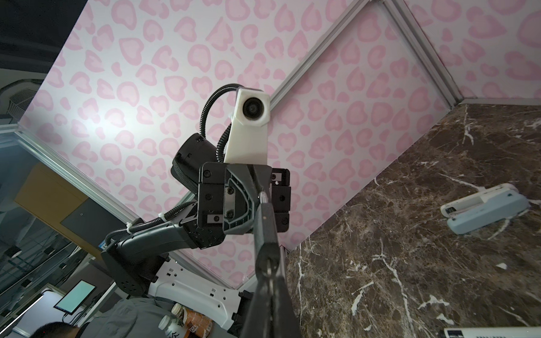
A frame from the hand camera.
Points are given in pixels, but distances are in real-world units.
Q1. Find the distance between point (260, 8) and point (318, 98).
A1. Approx. 290 millimeters.

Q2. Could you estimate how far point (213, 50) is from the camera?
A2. Approx. 612 millimeters.

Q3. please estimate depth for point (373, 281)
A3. Approx. 429 millimeters.

